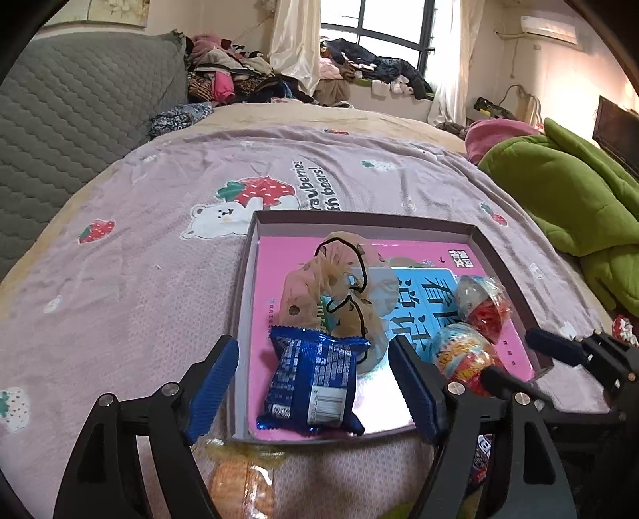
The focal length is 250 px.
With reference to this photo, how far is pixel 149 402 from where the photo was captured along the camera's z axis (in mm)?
63

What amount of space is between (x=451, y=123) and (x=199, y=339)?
172.5 centimetres

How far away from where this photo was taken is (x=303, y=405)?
13.4 centimetres

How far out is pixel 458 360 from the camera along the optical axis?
14.2cm

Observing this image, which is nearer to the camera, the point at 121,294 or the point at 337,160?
the point at 121,294

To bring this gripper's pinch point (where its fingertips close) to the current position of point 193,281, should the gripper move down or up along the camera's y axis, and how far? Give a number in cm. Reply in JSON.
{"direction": "up", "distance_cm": 2.7}

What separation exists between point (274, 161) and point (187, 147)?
258 mm

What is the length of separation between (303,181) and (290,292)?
26.1 centimetres

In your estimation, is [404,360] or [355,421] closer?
[404,360]

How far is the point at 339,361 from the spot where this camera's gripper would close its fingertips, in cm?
2.9

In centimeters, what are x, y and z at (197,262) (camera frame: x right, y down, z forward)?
(-12.7, -1.2, 24.3)

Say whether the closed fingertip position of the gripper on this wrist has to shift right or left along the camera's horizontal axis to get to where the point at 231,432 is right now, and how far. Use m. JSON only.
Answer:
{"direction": "left", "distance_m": 0.049}

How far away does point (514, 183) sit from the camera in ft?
1.532

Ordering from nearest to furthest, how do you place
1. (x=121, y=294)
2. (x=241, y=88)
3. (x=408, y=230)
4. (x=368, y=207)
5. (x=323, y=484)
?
(x=323, y=484) → (x=121, y=294) → (x=408, y=230) → (x=368, y=207) → (x=241, y=88)

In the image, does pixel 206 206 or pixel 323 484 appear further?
pixel 206 206

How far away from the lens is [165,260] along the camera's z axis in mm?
238

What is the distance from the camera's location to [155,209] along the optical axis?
0.985 feet

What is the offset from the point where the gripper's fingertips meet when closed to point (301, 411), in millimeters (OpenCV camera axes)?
(-8, 49, 2)

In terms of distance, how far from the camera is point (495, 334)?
0.179m

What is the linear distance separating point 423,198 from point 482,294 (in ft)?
0.838

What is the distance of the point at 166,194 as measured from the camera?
1.080 feet

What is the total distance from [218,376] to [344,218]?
0.752 ft

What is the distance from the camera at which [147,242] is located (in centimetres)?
25.4

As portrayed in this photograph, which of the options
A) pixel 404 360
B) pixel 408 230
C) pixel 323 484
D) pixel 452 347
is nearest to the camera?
pixel 404 360

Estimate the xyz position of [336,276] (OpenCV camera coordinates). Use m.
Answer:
(0.015, 0.002, 0.178)

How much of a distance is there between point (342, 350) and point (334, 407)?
0.036 meters

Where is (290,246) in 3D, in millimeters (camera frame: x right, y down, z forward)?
(-28, -29, 266)
